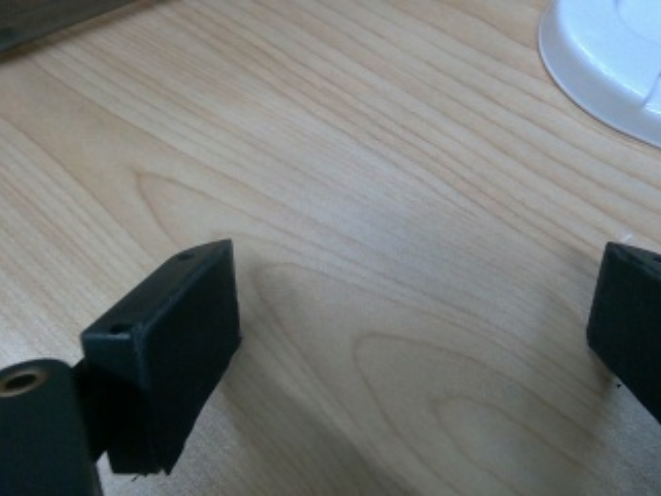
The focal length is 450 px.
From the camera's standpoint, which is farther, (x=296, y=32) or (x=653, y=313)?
(x=296, y=32)

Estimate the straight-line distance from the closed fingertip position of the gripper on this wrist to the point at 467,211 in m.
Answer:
0.025

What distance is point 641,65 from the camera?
0.391 feet

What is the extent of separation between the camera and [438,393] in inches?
3.67

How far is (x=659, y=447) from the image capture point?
84mm

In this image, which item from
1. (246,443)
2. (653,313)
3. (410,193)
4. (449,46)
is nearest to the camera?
(653,313)

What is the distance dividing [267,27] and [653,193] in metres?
0.129

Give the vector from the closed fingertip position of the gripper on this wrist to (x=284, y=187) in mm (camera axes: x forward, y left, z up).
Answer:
(10, 31, 25)

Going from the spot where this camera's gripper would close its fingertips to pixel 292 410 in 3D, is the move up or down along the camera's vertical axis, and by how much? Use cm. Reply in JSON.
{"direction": "down", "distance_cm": 2.5}

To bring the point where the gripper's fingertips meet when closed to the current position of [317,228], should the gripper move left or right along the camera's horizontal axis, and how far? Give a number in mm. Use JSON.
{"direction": "left", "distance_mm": 22}

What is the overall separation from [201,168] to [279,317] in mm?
50

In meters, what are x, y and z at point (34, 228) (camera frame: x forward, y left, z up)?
(0.122, 0.076, 0.005)

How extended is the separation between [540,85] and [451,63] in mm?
28

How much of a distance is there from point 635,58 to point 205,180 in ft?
0.413

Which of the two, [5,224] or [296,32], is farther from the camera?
[296,32]

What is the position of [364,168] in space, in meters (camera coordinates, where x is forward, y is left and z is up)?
(0.122, -0.010, 0.022)

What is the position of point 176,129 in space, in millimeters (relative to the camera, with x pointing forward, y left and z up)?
(134, 44, 35)

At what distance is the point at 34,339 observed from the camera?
0.351ft

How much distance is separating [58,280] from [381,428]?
0.277ft

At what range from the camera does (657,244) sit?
4.12 inches

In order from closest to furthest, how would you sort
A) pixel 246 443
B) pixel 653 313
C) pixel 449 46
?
pixel 653 313
pixel 246 443
pixel 449 46

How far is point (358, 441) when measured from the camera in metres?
0.090

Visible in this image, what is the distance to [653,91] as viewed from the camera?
0.115 meters

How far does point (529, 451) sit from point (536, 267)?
4.2cm

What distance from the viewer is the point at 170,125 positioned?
13.5 cm

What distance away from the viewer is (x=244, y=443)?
0.303ft
